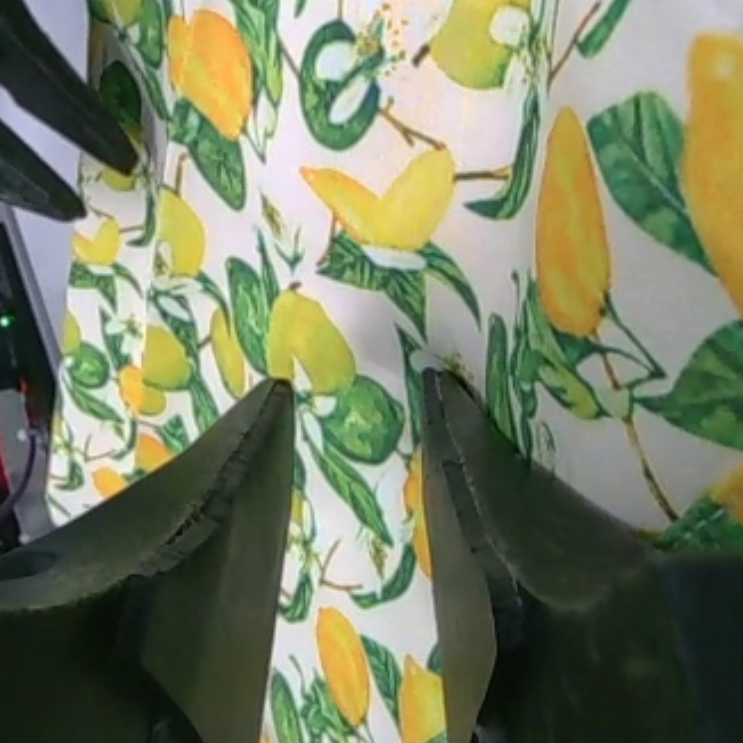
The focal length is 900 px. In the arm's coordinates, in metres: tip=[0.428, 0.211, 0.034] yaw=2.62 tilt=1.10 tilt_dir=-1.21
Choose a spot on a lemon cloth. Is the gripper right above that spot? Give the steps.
Lemon cloth: at (630, 76)
Where the gripper would land: (411, 380)
Error right in the picture: about 0.056 m
Error up in the picture: about 0.054 m
Picture right, in the arm's axes = (cos(yaw), sin(yaw)) = (cos(2.62), sin(2.62)) = (-0.867, 0.498)
Picture up, in the arm's axes = (-sin(yaw), cos(yaw)) = (-0.498, -0.867)
Move = error right * picture right + error up * picture up = 0.056 * (-0.867, 0.498) + 0.054 * (-0.498, -0.867) = (-0.075, -0.019) m
New position = tip + move = (0.428, 0.211) + (-0.075, -0.019) = (0.353, 0.192) m
Distance to move = sqrt((-0.075)^2 + (-0.019)^2) = 0.077 m
Lined up (within 0.02 m)? 0.077 >= 0.02, so no
